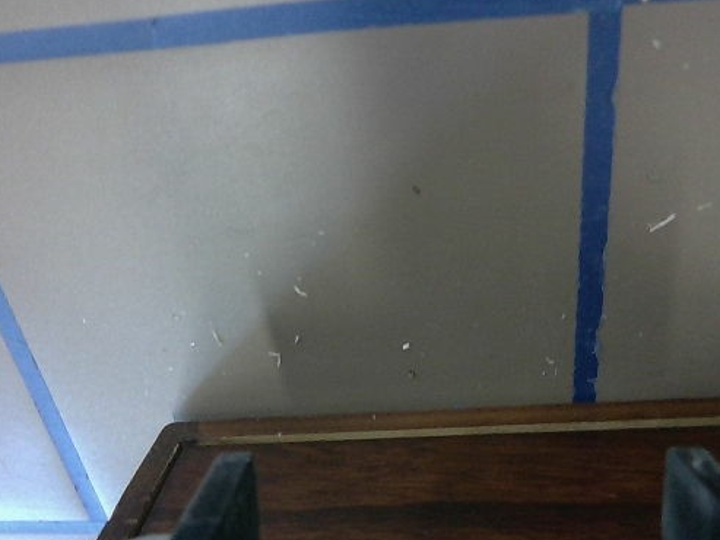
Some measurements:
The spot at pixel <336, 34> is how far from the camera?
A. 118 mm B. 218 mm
B

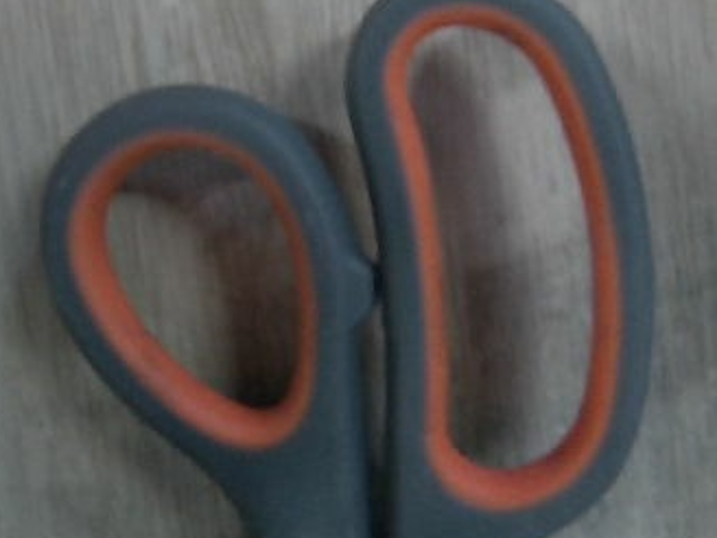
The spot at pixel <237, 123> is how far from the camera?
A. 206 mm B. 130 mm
B

